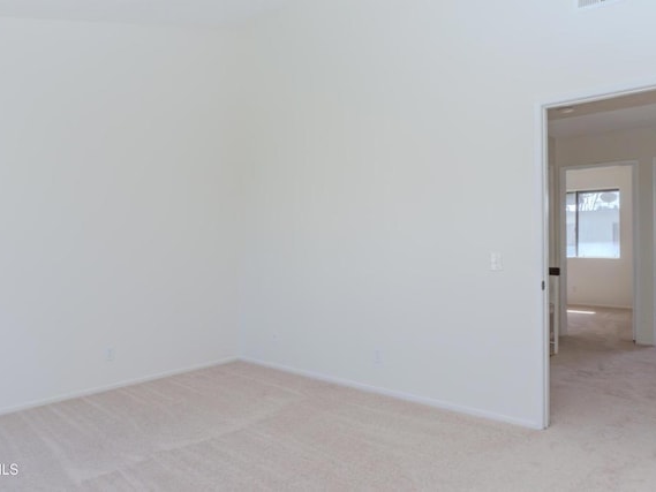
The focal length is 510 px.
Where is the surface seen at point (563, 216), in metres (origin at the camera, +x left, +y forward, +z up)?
(-2.99, 6.36, 0.38)

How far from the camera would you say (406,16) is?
380 cm

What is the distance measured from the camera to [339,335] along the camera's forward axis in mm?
4409

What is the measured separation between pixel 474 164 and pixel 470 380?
60.0 inches

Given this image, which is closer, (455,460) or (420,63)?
(455,460)

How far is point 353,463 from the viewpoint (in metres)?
2.76

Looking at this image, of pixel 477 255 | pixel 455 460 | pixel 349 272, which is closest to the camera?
pixel 455 460

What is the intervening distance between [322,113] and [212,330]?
2425 mm

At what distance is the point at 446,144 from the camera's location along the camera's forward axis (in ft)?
11.9

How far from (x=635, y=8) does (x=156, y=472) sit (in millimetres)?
3696

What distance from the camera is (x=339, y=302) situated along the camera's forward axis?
14.5 feet

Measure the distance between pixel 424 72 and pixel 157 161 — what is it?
2.53 metres

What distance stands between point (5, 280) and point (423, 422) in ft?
10.5

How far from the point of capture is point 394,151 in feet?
13.0

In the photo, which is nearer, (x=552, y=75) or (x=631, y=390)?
(x=552, y=75)

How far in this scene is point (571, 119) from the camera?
5.41 metres

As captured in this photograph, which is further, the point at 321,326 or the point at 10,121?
the point at 321,326

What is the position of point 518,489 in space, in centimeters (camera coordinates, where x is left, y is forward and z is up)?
(-93, 245, -119)

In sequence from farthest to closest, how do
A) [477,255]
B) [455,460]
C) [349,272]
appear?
[349,272], [477,255], [455,460]

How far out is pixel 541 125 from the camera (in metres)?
3.20

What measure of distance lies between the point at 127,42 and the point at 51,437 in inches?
114

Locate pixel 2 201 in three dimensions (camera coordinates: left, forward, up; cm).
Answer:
(239, 377, 33)

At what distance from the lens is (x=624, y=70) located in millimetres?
2912
